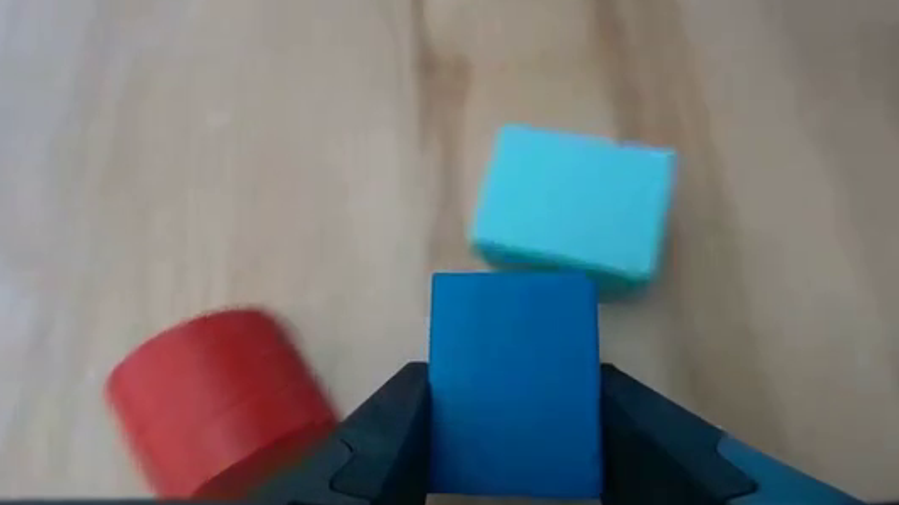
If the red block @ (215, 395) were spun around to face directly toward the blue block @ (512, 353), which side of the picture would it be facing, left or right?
Right
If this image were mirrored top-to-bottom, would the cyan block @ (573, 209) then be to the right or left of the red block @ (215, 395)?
Right
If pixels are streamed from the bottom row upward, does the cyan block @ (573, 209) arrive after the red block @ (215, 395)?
Yes
